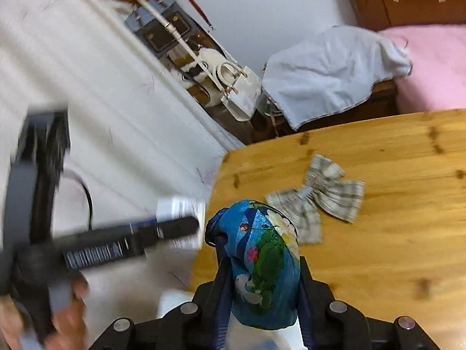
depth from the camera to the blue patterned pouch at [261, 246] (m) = 0.10
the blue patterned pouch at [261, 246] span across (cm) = 3
